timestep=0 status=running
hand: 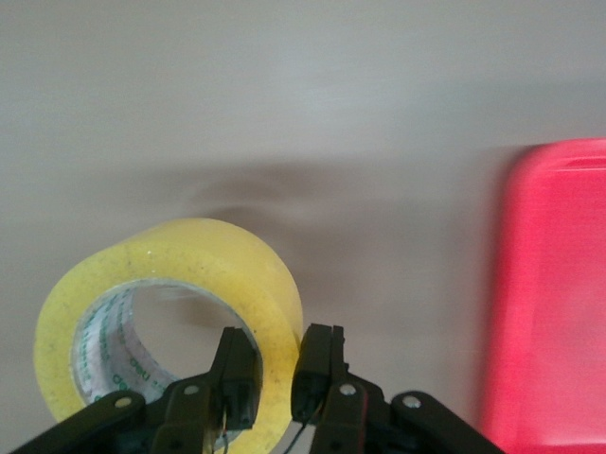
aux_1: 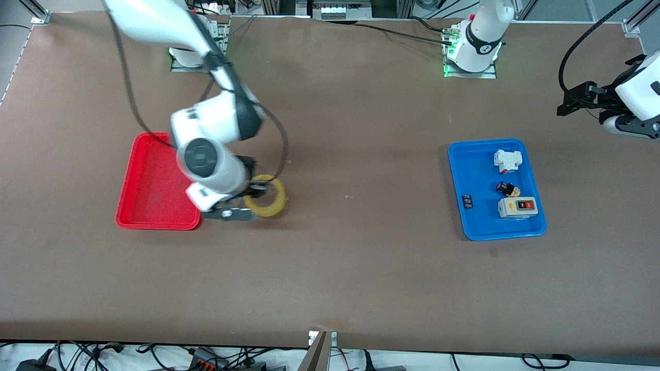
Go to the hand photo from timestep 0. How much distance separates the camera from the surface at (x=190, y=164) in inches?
~10.8 inches.
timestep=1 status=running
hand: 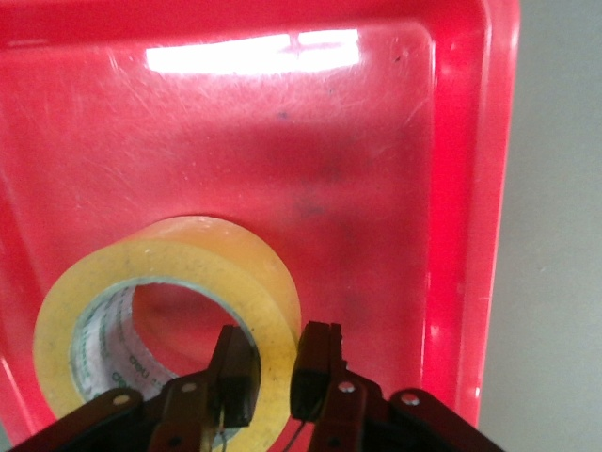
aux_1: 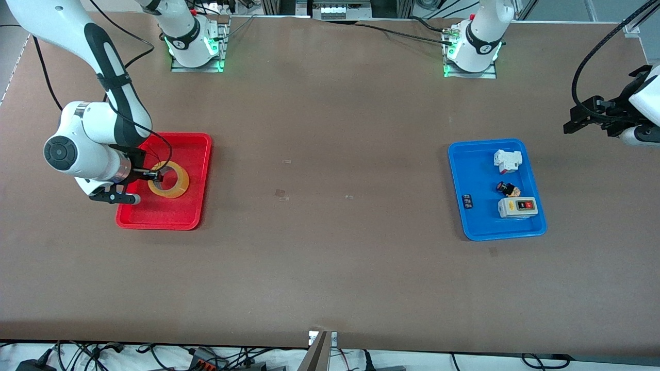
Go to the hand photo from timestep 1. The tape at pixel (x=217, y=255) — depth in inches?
~5.2 inches.
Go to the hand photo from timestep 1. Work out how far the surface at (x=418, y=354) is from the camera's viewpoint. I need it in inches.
~8.8 inches.
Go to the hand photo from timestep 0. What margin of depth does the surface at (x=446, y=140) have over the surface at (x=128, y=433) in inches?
~6.9 inches.
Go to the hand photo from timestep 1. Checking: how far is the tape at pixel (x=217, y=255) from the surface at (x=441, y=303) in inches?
~5.3 inches.
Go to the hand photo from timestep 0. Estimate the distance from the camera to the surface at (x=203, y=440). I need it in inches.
~3.3 inches.
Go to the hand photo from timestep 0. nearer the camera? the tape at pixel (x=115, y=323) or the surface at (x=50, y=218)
The tape at pixel (x=115, y=323).
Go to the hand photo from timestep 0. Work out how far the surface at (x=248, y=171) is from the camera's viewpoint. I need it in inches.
~10.9 inches.
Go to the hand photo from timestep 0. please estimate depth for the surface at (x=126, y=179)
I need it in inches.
~10.9 inches.
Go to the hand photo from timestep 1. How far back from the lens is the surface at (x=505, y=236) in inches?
~8.0 inches.
